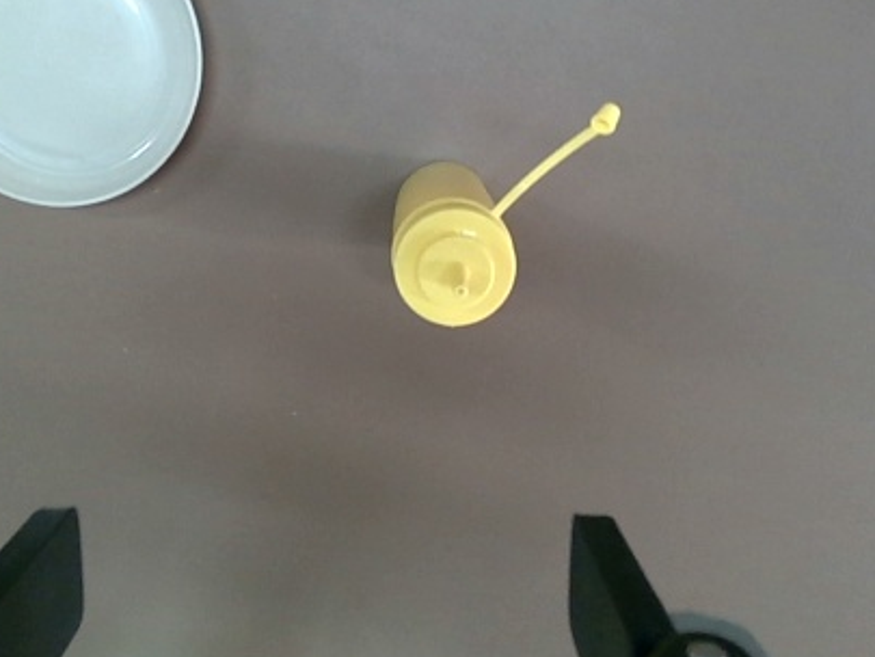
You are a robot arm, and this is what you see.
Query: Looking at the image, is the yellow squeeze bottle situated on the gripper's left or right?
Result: Right
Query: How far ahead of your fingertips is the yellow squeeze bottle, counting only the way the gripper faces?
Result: 25.2 cm
